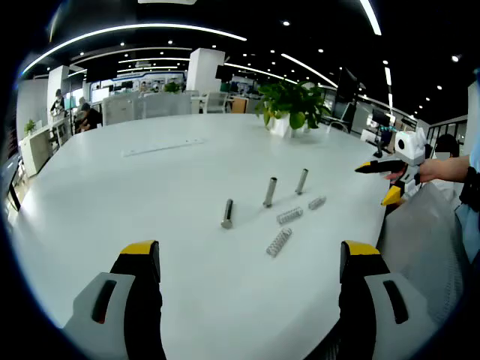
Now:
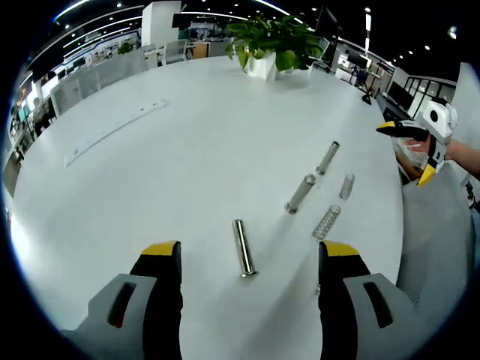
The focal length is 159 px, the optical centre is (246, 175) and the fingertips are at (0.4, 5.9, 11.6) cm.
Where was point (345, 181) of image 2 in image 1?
[315, 199]
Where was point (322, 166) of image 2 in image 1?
[299, 188]
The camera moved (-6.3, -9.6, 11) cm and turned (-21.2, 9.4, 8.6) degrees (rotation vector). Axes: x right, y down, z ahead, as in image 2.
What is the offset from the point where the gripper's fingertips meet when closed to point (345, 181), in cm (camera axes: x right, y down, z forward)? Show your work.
In image 1: (315, 199)
Lens distortion: too large to triangulate
Depth by eye ≈ 21.5 cm
Right of the camera ≈ 15.6 cm
Down from the camera ≈ 1.0 cm
From the fingertips = (right, down, depth) - fingertips = (15.6, 1.0, 21.5) - (0.4, 5.9, 11.6) = (15.2, -4.9, 9.9) cm
If I closed now, would that point be between the fingertips? no
